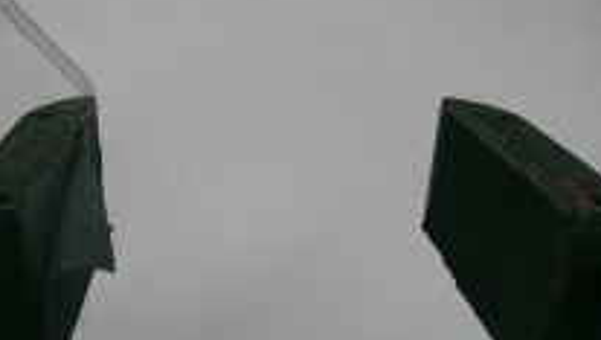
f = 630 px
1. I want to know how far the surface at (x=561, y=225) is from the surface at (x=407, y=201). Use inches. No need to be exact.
approximately 6 inches
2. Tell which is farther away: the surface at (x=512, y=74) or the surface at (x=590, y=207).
the surface at (x=512, y=74)
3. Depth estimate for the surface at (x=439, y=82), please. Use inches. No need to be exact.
approximately 12 inches
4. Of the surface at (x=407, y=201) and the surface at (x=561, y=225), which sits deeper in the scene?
the surface at (x=407, y=201)
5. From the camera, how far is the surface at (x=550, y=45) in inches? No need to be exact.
approximately 14 inches
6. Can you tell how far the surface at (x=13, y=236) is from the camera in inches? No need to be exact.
approximately 3 inches
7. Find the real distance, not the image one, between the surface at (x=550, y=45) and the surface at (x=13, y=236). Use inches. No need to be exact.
approximately 13 inches
